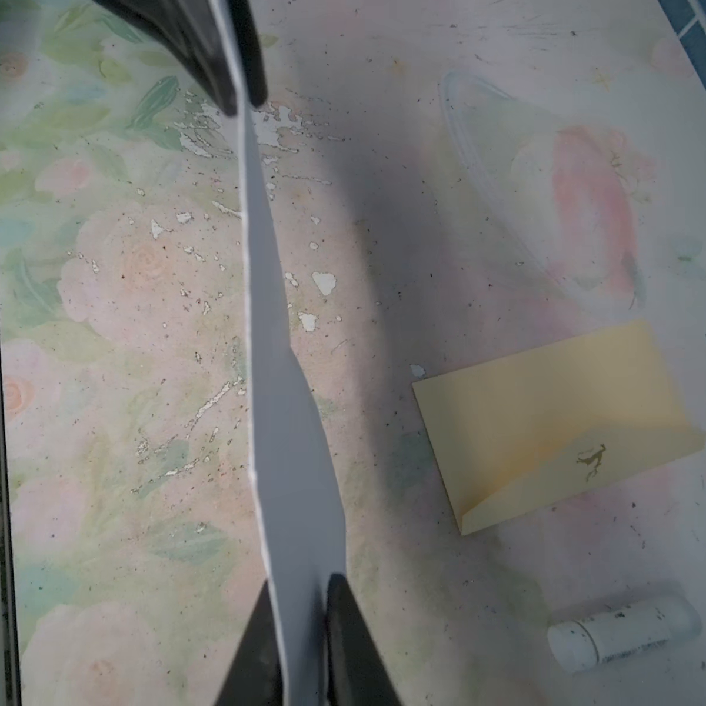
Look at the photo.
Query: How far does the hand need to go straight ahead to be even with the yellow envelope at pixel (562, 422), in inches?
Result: approximately 8.0 inches
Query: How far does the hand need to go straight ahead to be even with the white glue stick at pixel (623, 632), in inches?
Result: approximately 3.9 inches
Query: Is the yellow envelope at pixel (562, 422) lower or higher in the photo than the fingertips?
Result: higher
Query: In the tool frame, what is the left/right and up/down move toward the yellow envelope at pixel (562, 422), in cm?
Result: right: 21.4 centimetres; down: 9.1 centimetres
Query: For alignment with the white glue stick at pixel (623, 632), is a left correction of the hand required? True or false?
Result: false
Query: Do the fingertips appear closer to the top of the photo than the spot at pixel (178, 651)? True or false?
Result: true
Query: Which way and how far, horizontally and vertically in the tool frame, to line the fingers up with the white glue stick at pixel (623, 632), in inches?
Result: right: 8.6 inches; down: 7.0 inches
